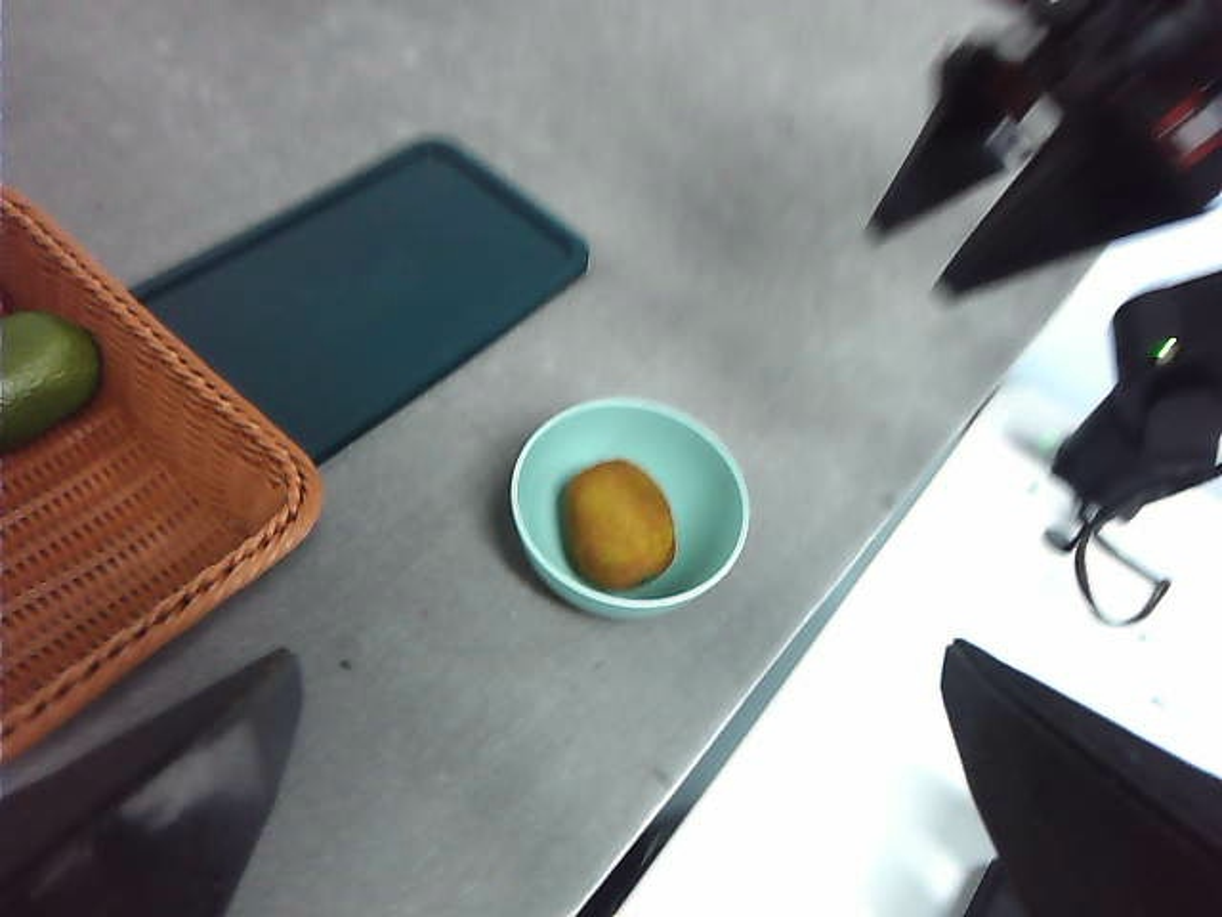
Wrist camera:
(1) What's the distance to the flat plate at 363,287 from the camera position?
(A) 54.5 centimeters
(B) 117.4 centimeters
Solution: A
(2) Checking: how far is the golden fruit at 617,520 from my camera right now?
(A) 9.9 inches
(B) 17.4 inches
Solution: B
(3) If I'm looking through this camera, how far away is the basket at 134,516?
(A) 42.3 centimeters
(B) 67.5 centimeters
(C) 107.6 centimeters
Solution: A
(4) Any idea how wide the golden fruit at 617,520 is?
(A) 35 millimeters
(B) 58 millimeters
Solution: B
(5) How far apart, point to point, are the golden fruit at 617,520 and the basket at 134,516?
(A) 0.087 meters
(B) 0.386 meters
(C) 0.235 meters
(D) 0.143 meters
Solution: C
